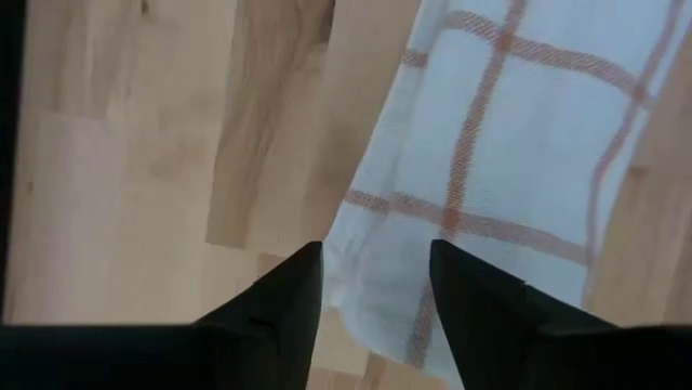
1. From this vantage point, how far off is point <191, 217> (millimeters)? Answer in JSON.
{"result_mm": 181}
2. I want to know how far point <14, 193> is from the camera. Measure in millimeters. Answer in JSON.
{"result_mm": 187}
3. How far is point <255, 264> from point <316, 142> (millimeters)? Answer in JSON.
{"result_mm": 70}
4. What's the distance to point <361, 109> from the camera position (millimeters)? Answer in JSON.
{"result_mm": 169}
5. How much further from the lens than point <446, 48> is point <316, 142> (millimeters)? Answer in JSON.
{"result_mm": 27}
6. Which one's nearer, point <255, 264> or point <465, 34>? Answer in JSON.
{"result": "point <465, 34>"}
